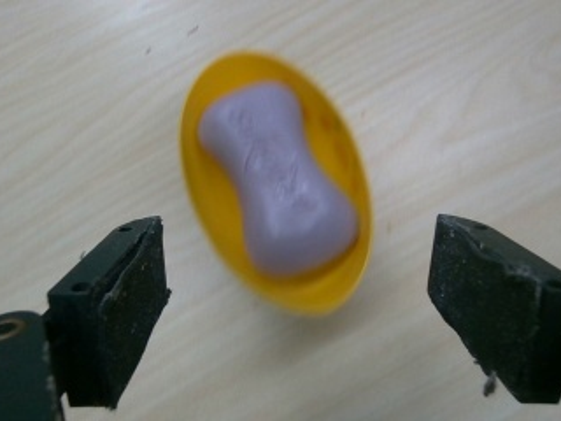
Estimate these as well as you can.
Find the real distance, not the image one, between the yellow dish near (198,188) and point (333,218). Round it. The real-world distance between the yellow dish near (198,188) and point (333,218) is approximately 0.06 m.
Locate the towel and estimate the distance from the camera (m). I can't tell, because I don't see any towel.
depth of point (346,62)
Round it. From where the picture was taken, point (346,62) is about 0.24 m away.
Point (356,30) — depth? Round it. Looking through the camera, point (356,30) is about 0.25 m away.
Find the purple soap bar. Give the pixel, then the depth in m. (277,179), 0.16 m
